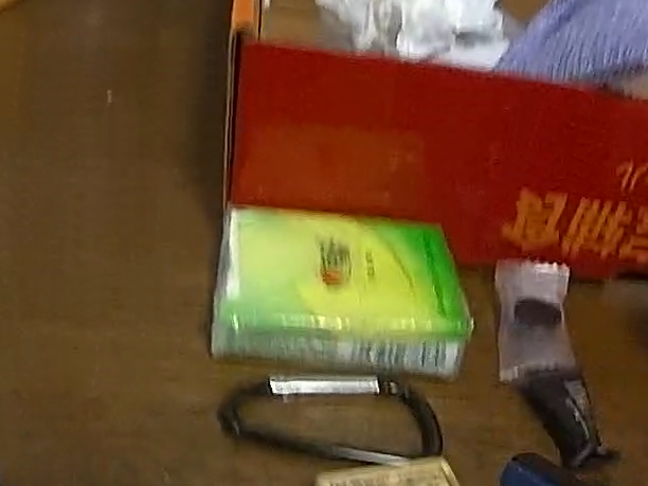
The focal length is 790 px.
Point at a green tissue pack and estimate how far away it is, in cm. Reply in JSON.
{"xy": [336, 294], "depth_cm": 20.6}
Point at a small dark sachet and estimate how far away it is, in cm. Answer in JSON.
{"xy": [567, 415], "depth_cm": 19.5}
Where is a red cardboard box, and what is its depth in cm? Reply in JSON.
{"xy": [574, 162], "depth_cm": 22.0}
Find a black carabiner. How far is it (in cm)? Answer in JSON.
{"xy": [330, 418], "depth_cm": 19.8}
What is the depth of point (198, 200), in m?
0.272
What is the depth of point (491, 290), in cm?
24.3
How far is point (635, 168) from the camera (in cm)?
22.0
